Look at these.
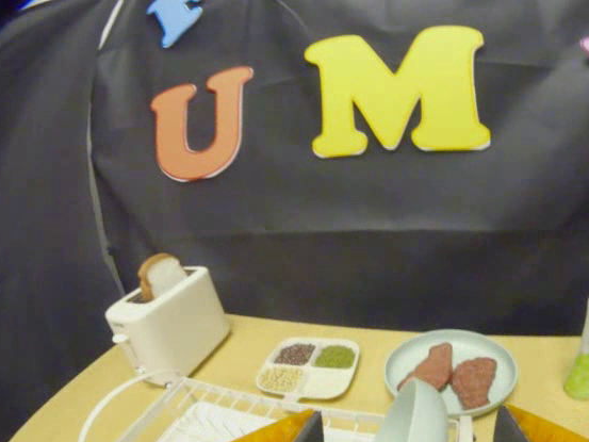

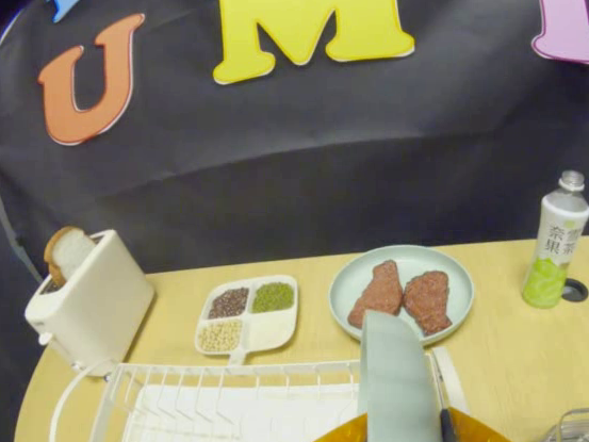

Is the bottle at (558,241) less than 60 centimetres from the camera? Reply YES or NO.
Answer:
YES
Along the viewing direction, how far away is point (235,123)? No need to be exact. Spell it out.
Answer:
sixty-one centimetres
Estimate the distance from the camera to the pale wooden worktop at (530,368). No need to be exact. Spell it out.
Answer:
twenty-nine centimetres
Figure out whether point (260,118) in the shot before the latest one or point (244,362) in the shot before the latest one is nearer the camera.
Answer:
point (244,362) in the shot before the latest one
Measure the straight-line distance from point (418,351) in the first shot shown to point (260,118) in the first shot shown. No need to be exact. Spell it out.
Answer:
sixty-two centimetres
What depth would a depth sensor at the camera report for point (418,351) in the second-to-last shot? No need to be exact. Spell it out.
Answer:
fifty centimetres
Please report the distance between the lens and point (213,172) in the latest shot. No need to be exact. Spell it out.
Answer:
sixty-six centimetres
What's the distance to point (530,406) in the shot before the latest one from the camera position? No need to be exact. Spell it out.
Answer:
thirty-one centimetres
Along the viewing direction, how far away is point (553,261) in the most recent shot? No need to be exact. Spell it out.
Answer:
thirty-three centimetres
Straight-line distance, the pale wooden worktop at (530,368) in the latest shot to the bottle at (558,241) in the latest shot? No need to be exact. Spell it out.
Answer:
eighteen centimetres
